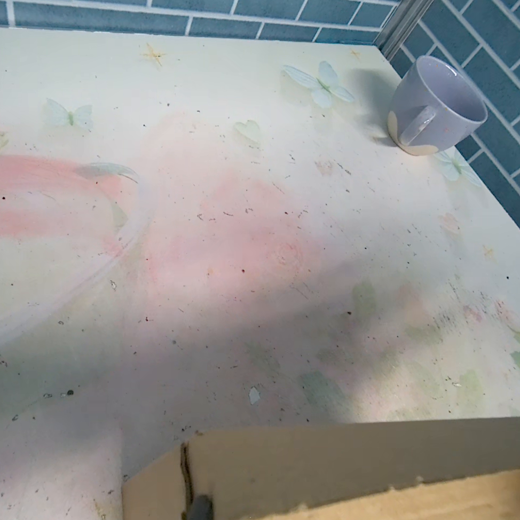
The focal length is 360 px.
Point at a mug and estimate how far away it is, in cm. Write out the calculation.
Location: (436, 109)
Endpoints: (401, 81), (461, 139)
Span in pixels = sqrt((461 - 401)^2 + (139 - 81)^2) = 83 px
Real span ≈ 10.8 cm
Depth = focal length * real span / span in pixels = 360 * 10.8 / 83 = 46.8 cm
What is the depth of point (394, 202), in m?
0.463
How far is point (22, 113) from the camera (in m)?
0.322
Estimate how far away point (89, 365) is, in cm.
25.2
